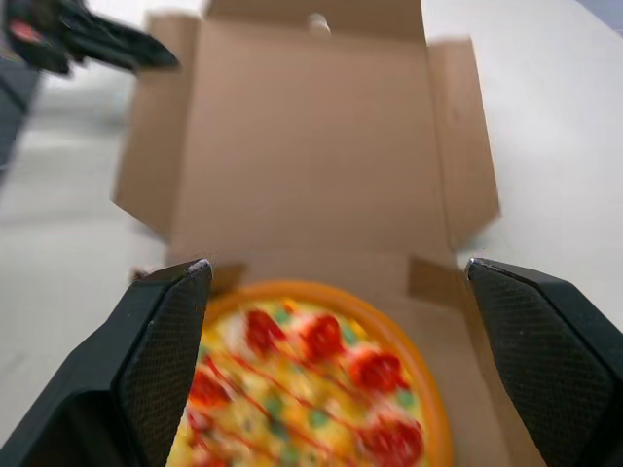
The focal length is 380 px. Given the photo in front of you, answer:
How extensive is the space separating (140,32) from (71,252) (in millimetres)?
182

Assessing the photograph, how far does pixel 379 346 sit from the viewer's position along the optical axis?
23.3cm

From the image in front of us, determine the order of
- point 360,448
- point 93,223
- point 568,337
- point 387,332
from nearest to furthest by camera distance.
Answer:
point 568,337 < point 360,448 < point 387,332 < point 93,223

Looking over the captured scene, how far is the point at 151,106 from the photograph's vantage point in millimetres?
307

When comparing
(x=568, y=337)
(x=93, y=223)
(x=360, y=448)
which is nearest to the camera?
(x=568, y=337)

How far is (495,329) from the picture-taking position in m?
0.090

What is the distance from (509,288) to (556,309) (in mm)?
15

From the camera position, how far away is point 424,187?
1.103 feet

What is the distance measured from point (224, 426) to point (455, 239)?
0.214 metres

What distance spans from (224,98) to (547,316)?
32.5 cm

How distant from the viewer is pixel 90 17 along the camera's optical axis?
0.287m

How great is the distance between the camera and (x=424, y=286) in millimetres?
281

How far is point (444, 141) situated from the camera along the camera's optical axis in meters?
0.348

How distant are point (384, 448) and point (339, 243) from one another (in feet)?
0.475

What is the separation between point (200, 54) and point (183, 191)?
0.137m

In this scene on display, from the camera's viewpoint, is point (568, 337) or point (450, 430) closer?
point (568, 337)

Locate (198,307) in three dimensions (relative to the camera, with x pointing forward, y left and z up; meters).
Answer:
(0.092, 0.028, -0.018)

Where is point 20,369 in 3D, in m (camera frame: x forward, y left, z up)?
(0.221, 0.170, -0.079)

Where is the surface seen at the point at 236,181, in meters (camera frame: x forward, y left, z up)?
(0.318, 0.063, 0.044)

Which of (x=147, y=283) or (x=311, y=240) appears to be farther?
(x=311, y=240)

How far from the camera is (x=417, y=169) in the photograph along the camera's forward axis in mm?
344

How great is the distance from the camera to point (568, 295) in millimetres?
72

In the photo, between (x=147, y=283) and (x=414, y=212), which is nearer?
(x=147, y=283)
